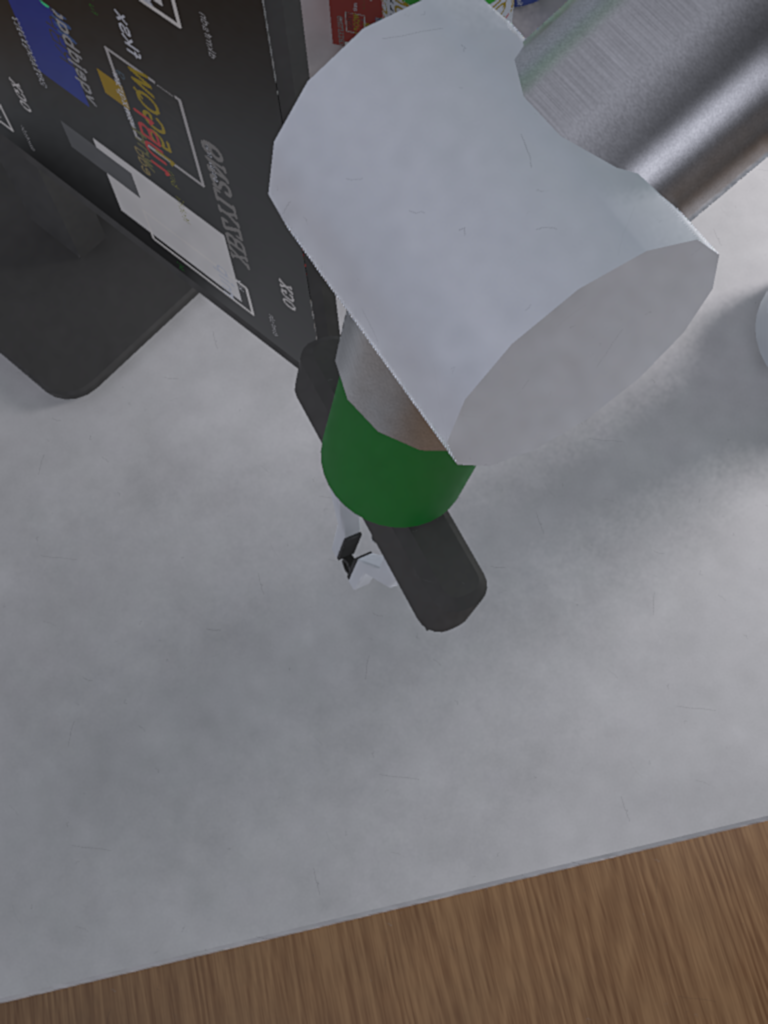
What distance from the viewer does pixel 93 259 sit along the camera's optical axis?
0.78 metres

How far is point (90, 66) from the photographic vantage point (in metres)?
0.48

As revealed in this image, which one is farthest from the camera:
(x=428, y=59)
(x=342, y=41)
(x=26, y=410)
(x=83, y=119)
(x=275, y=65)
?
(x=342, y=41)

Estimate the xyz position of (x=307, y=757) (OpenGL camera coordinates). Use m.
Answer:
(-0.047, -0.151, -0.652)

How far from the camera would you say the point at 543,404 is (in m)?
0.31

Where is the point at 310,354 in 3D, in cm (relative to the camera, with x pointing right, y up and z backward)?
(-3.2, 6.9, -46.8)

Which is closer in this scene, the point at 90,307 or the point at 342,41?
the point at 90,307

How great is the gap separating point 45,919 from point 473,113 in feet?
1.75

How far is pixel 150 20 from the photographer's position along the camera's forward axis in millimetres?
409

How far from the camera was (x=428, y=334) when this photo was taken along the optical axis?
0.28 metres

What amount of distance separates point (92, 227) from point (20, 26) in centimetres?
26.9

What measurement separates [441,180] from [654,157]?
0.188 feet

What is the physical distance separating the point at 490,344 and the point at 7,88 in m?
0.43

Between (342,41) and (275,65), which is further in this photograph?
(342,41)

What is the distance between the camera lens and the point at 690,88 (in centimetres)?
27.5

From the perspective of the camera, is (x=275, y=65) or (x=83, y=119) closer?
(x=275, y=65)

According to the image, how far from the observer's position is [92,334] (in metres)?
0.76

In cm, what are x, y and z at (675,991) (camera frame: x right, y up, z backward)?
(36.6, -60.1, -133.3)

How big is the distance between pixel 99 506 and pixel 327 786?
0.24 m

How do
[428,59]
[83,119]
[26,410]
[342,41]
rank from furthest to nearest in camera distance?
[342,41], [26,410], [83,119], [428,59]

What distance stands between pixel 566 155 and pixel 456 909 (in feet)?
4.13

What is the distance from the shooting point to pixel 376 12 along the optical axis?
0.82 meters

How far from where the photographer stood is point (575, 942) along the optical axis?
135.7cm
